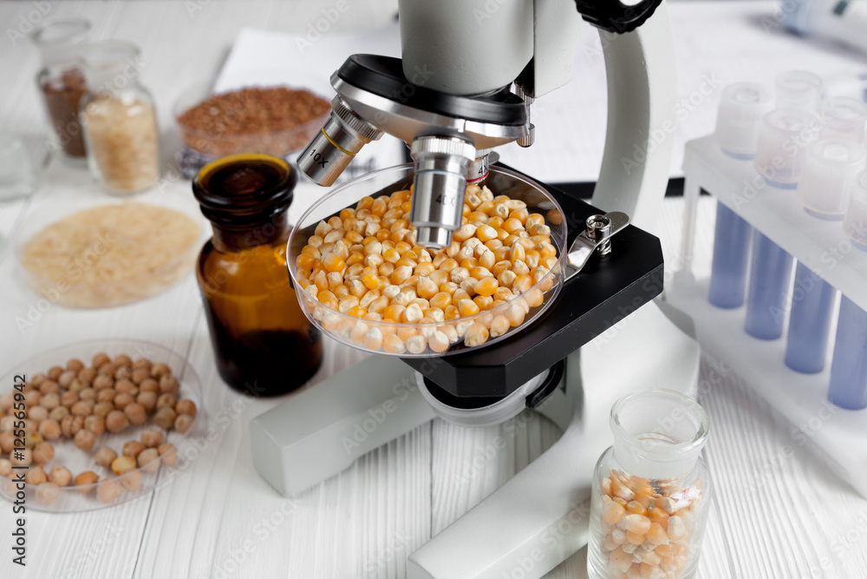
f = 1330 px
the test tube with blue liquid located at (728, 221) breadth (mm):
17
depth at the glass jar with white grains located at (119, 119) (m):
0.667
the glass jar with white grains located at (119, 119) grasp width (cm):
3.7
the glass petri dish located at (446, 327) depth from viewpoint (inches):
16.7
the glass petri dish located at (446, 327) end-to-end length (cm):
8.8
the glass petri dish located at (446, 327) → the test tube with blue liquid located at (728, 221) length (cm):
17.3
